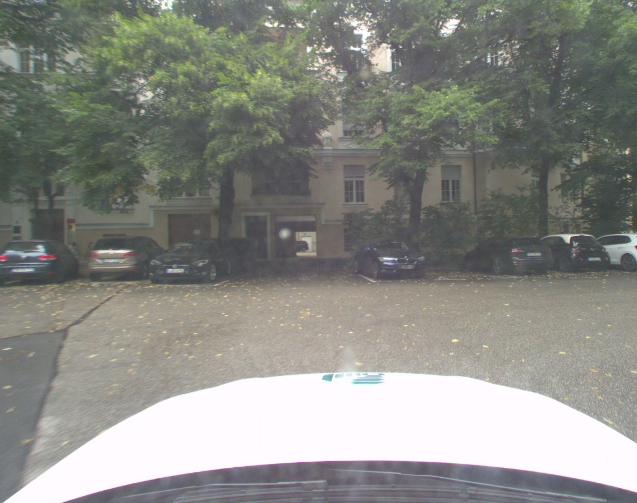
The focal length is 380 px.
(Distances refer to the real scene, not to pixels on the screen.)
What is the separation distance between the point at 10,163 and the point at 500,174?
928 inches

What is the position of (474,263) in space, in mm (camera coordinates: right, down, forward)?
(6476, 499, 15411)

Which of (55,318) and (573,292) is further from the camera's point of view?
(573,292)

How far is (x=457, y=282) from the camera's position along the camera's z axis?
36.5 feet

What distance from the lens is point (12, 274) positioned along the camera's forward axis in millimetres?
12662

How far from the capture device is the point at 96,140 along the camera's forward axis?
12.8m

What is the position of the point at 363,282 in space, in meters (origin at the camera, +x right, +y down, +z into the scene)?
(1.40, 0.90, 11.62)

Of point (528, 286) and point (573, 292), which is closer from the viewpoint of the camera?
point (573, 292)

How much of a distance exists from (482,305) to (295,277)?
8058 millimetres

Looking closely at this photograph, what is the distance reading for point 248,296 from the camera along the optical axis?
31.6ft

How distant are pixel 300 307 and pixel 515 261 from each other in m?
8.68

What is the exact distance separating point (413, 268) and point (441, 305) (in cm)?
516

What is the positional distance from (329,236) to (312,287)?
1277 cm

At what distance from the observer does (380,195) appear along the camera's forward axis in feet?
76.6

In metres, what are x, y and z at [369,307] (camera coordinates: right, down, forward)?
(1.02, 1.07, 7.59)

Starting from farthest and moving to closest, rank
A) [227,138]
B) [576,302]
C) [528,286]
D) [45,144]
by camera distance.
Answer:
[45,144], [227,138], [528,286], [576,302]

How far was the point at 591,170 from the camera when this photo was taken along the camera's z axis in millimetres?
18007

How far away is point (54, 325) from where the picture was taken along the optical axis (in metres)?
7.00

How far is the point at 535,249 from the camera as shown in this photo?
12683mm

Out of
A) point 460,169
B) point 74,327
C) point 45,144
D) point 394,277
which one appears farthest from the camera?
point 460,169

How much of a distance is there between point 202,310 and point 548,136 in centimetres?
1372

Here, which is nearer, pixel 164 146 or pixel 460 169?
pixel 164 146

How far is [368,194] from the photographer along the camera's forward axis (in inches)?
918
